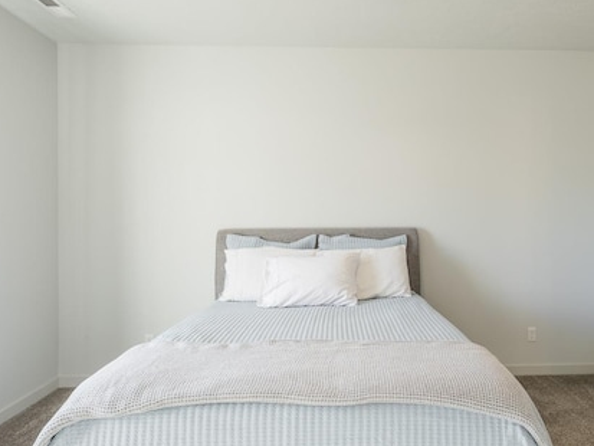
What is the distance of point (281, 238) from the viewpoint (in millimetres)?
3093

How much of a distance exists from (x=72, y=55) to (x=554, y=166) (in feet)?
12.0

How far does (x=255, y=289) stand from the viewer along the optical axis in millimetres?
2744

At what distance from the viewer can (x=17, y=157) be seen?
2.90m

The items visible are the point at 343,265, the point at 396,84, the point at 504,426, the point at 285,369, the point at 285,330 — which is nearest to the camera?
the point at 504,426

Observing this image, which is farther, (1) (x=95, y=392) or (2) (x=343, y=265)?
(2) (x=343, y=265)

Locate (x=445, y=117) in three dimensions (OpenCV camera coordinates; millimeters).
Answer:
(1132, -801, 3072)

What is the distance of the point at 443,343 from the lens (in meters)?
1.59

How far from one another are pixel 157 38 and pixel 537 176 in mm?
2962

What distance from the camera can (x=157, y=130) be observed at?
3235 millimetres

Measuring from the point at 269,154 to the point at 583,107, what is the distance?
2423mm

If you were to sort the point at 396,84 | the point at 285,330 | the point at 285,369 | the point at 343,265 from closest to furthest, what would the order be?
the point at 285,369 < the point at 285,330 < the point at 343,265 < the point at 396,84

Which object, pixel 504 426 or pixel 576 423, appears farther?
pixel 576 423

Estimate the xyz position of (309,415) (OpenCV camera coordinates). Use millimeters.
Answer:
(43, 552, 1217)

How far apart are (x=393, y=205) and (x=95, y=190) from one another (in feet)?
7.19

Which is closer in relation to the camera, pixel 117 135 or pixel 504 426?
pixel 504 426

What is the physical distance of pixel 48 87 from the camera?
10.5 feet

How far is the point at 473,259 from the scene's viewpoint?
10.0 feet

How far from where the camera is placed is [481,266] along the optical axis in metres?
3.05

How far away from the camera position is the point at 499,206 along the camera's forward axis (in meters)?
3.04

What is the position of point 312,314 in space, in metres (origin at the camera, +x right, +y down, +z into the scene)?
(0.10, 0.49, 2.27)

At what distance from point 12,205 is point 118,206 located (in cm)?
62

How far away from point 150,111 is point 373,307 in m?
2.16
